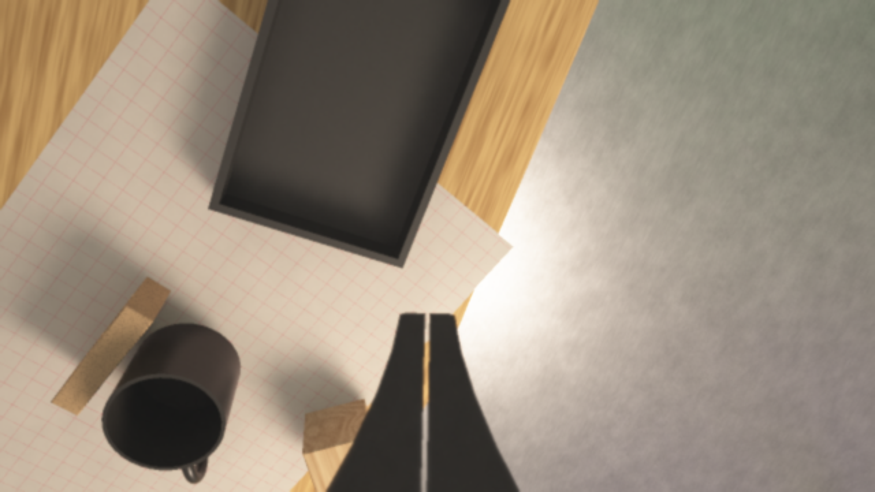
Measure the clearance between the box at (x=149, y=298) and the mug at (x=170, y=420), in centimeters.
0.7 centimeters

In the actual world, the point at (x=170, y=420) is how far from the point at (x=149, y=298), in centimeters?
11.8 centimeters

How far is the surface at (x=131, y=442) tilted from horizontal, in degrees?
90 deg

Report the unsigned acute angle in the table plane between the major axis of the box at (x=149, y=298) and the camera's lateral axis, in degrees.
49 deg

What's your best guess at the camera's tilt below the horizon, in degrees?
67 deg

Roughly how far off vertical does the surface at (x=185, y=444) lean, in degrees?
0 deg

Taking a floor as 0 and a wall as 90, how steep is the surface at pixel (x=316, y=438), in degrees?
90 deg

